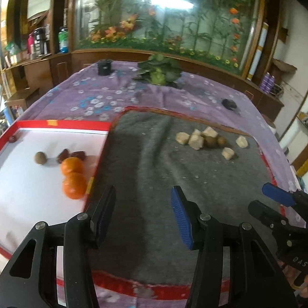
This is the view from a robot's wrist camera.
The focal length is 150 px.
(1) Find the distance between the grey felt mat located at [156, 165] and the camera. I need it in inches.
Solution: 9.4 inches.
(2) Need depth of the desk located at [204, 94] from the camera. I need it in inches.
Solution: 19.9 inches.
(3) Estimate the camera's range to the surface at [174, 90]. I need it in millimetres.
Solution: 450 millimetres.
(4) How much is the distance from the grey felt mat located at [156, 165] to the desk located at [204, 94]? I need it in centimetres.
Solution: 41.0 centimetres.
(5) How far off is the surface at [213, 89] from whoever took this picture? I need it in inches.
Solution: 23.1 inches.
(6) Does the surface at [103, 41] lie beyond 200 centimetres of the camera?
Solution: No.
